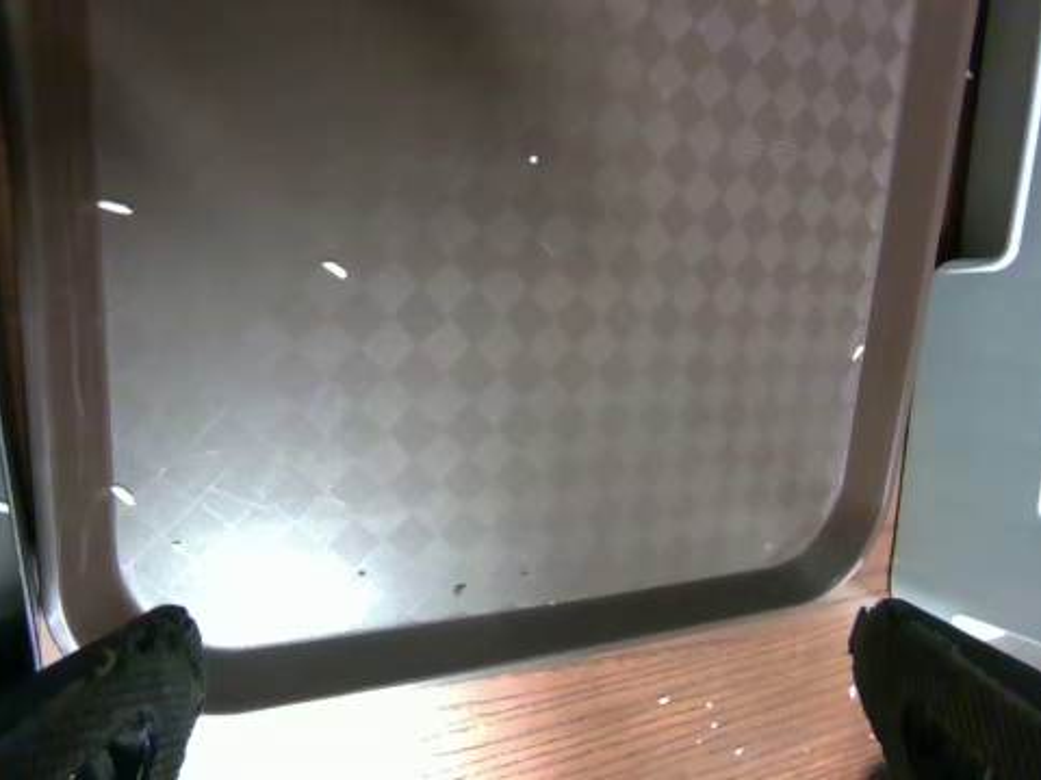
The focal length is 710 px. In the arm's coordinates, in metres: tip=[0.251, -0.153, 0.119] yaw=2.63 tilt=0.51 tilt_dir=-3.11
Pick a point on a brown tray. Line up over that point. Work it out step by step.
Brown tray: pixel (521, 445)
Where the gripper would land: (336, 426)
Error right in the image ~ 0.060 m
Error up in the image ~ -0.012 m
Image right, in the arm's axes = (cos(yaw), sin(yaw)) = (cos(2.63), sin(2.63)) = (-0.872, 0.490)
Image up, in the arm's axes = (-sin(yaw), cos(yaw)) = (-0.490, -0.872)
Move = error right * image right + error up * image up = 0.060 * (-0.872, 0.490) + (-0.012) * (-0.490, -0.872) = (-0.046, 0.040) m
Target = tip + move = (0.251, -0.153) + (-0.046, 0.040) = (0.205, -0.113) m
Length of the move = sqrt((-0.046)**2 + 0.040**2) = 0.061 m
Already lined up (within 0.02 m)? 0.061 >= 0.02, so no
